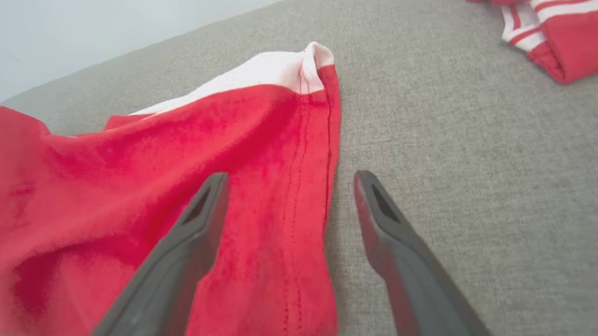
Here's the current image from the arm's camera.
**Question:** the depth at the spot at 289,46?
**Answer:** 25.8 centimeters.

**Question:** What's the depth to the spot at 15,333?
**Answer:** 15.6 centimeters.

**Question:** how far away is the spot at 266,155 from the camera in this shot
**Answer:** 18.3 centimeters.

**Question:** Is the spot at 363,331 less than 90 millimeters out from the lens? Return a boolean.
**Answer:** False

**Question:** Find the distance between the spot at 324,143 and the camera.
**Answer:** 17.6 centimeters.

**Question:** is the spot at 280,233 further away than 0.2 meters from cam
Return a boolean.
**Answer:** False

